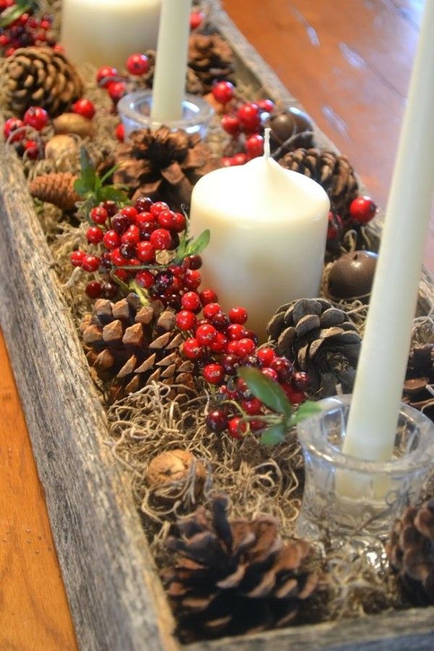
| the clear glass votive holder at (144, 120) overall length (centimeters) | 5.8 |
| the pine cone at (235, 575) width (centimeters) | 6.3 |
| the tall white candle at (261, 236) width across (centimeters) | 6.7 |
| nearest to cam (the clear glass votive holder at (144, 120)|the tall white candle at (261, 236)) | tall white candle |
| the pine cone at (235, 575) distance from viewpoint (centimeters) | 65.4 |
